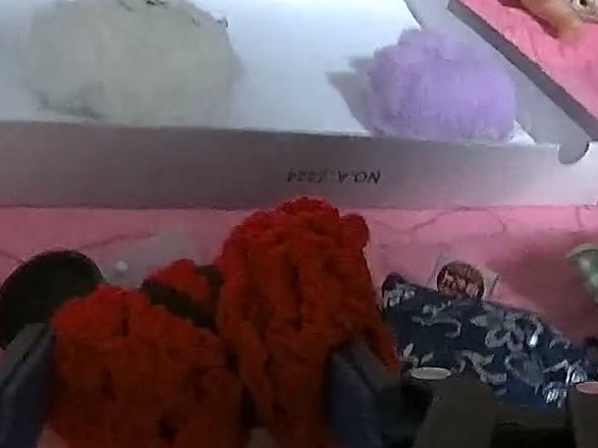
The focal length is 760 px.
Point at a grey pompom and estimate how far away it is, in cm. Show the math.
Location: (132, 65)
Opposite edges: (23, 57), (237, 57)
Size in the image = 237 - 23 = 214 px
Physical size ≈ 8.8 cm
Depth = focal length * physical size / size in the image = 760 * 8.8 / 214 = 31.3 cm
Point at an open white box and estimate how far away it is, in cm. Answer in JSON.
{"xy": [255, 167], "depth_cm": 26.3}
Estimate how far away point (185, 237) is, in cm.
25.0
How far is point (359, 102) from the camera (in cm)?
35.8
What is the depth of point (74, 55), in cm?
30.0
